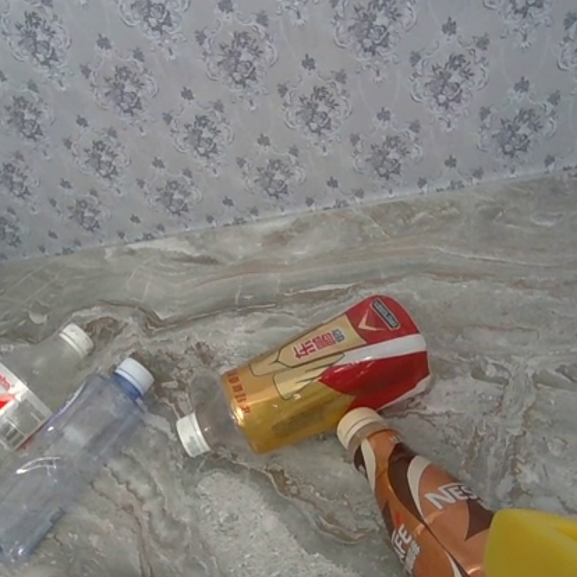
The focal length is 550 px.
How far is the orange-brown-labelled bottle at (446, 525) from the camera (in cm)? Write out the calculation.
Physical size: about 5.5 cm
Endpoints: (400, 560), (480, 501)
Apparent size = sqrt((480 - 400)^2 + (560 - 501)^2) = 99 px
Distance from the camera = focal length * physical size / apparent size = 550 * 5.5 / 99 = 30.6 cm
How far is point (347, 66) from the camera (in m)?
0.476
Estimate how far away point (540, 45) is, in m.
0.442
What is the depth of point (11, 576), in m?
0.414
